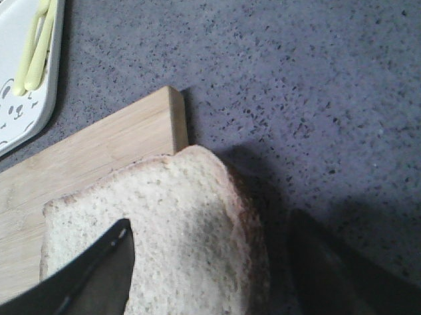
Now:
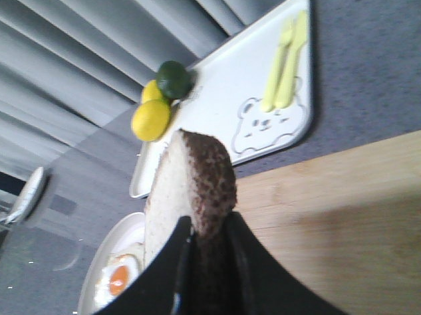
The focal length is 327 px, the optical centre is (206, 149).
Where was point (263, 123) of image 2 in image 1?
[17, 110]
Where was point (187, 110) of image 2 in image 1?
out of view
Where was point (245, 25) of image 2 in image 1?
out of view
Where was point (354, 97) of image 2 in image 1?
[93, 73]
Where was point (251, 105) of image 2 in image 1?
[9, 88]
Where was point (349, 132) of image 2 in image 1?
[85, 114]
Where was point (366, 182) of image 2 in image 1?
[79, 172]
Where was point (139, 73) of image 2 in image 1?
out of view
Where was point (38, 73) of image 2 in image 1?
out of view
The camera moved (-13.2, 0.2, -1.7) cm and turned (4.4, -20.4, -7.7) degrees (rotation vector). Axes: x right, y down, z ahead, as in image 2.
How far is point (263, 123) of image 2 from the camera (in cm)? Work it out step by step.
Match in image 1: (17, 110)
Lens distortion: small
Without the rotation = (17, 110) rotated by (-4.4, 20.4, 7.7) degrees = (155, 124)
Disparity in x = 155 - 263 = -108 px
Pixels from centre = 155 - 206 = -51 px
Depth = (focal length * move right - pixels from centre * move ahead) / disparity = (327 * (-13.2) - (-51) * (-1.7)) / (-108) = (-4316.4 - 86.7) / (-108) = -4403.1 / (-108) = 40.8 cm
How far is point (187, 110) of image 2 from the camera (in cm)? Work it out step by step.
Match in image 1: out of view, so can't triangulate
Estimated depth ≈ 59.7 cm
